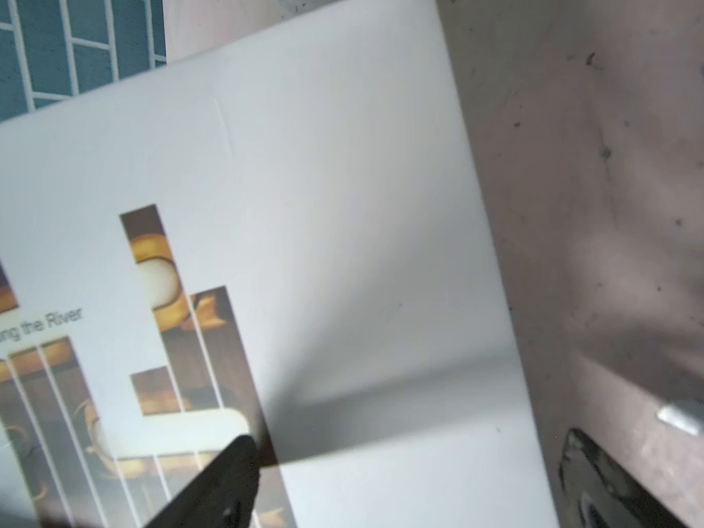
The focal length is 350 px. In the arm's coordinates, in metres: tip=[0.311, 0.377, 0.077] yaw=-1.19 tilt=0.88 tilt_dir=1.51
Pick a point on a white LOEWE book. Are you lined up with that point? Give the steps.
White LOEWE book: pixel (197, 259)
Spot straight below the gripper: (400, 451)
Offset right in the image ≈ -0.036 m
Offset up in the image ≈ 0.049 m
Image right, in the arm's axes = (cos(yaw), sin(yaw)) = (cos(-1.19), sin(-1.19)) = (0.372, -0.928)
Image up, in the arm's axes = (-sin(yaw), cos(yaw)) = (0.928, 0.372)
Move = offset right × image right + offset up × image up = -0.036 × (0.372, -0.928) + 0.049 × (0.928, 0.372) = (0.032, 0.052) m
Goal = tip + move = (0.311, 0.377) + (0.032, 0.052) = (0.343, 0.429) m
Length of the move = √(0.032² + 0.052²) = 0.061 m
Lined up (within 0.02 m)? 0.061 ≥ 0.02, so no
